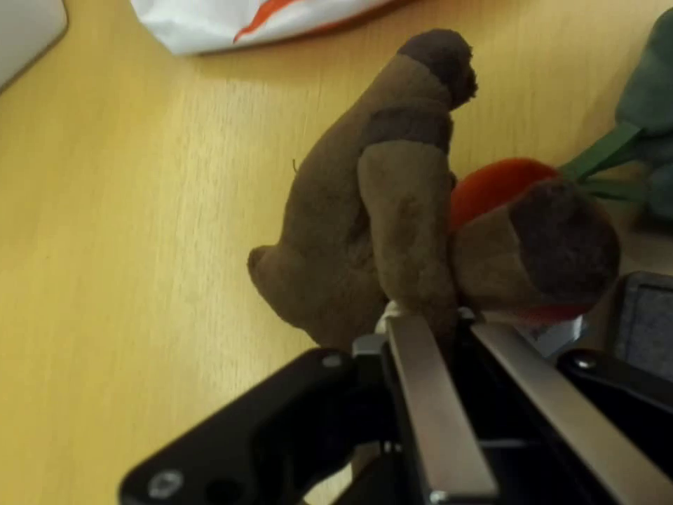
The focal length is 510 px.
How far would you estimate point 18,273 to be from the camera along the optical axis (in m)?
0.44

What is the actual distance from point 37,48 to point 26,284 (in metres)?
0.21

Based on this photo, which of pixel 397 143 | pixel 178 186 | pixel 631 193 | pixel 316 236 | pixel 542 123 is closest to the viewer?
pixel 397 143

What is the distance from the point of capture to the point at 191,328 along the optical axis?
0.36 m

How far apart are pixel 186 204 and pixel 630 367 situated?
0.32m

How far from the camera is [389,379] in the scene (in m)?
0.11

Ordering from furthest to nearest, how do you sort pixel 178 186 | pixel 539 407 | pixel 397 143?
1. pixel 178 186
2. pixel 397 143
3. pixel 539 407

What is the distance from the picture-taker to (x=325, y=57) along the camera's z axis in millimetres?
350

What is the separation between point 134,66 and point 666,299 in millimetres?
405

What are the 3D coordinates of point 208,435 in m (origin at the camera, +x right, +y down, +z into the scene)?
(-0.023, 0.032, 0.091)

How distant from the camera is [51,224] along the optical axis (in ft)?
1.42

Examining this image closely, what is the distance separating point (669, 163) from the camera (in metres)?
0.24

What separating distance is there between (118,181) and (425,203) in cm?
33.9

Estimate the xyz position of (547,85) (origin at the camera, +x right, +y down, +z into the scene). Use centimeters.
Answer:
(11.8, -9.4, 29.1)

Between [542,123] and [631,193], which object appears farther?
[542,123]

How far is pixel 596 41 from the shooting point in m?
0.28

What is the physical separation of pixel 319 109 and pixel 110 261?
0.20 metres

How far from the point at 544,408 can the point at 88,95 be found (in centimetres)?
45.5

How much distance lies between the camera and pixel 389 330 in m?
0.13

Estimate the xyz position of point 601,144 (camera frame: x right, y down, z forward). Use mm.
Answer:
(130, -53, 254)

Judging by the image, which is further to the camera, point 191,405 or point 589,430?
point 191,405

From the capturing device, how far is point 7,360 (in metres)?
0.43

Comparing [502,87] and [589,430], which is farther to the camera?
[502,87]
